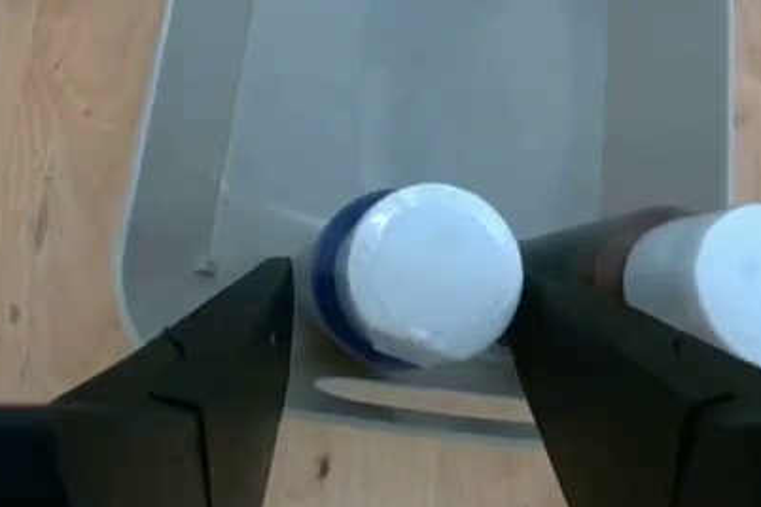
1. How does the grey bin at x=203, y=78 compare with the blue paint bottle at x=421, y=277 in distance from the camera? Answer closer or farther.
farther
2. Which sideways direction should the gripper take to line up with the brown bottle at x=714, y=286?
right
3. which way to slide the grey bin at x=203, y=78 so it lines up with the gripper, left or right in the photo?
right
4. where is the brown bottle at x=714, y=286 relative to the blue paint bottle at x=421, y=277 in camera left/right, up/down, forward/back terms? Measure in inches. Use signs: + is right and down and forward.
(1.8, 0.1, 0.2)
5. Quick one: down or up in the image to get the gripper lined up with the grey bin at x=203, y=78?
up
